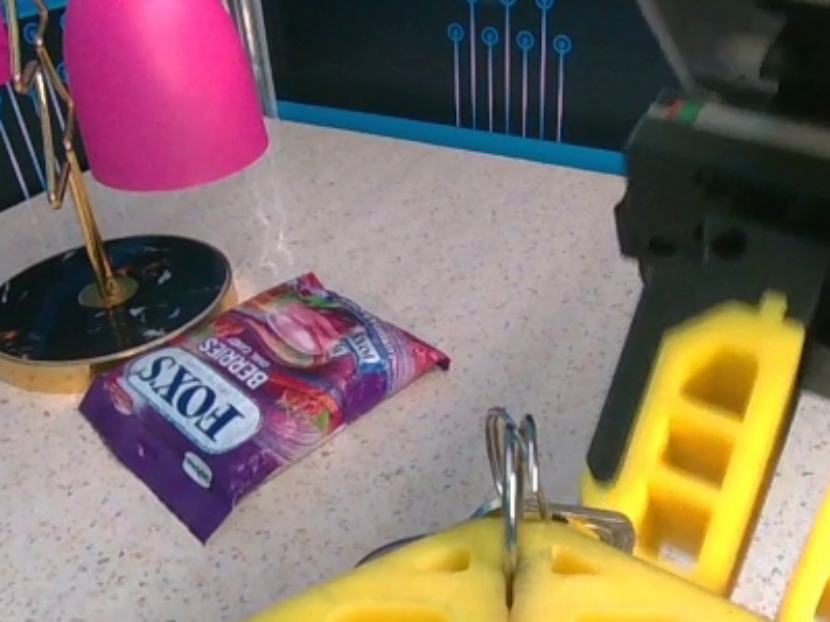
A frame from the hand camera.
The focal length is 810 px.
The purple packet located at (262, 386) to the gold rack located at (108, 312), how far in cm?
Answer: 14.8 centimeters.
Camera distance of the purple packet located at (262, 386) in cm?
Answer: 41.9 centimeters.
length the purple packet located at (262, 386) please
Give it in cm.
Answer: 15.2 centimeters.
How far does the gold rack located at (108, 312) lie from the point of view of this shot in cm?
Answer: 49.9 centimeters.
